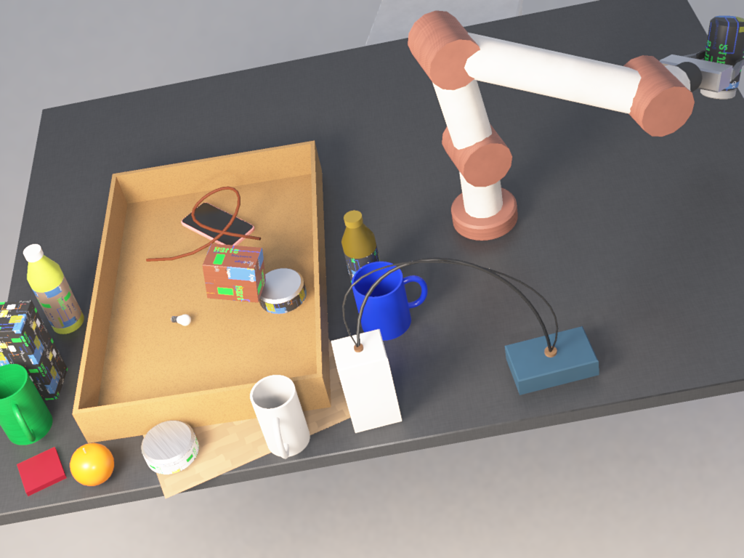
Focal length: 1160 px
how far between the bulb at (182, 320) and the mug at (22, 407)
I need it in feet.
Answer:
1.0
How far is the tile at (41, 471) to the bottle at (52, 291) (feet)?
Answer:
1.1
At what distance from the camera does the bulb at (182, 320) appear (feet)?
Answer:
6.6
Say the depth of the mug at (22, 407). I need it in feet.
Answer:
6.0
